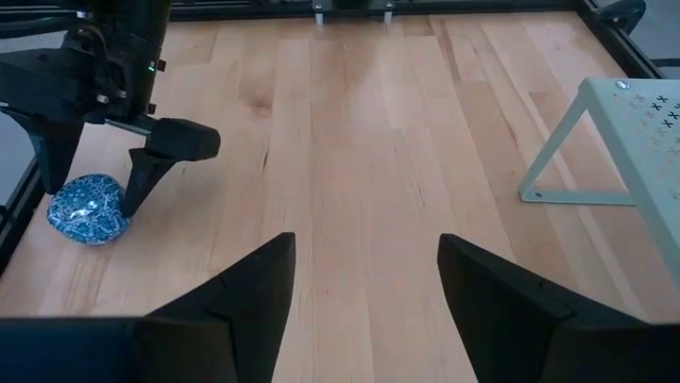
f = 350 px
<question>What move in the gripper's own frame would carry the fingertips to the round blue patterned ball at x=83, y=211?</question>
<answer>234 millimeters left, 67 millimeters down, 177 millimeters forward</answer>
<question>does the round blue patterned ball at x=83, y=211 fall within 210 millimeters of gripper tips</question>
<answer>no</answer>
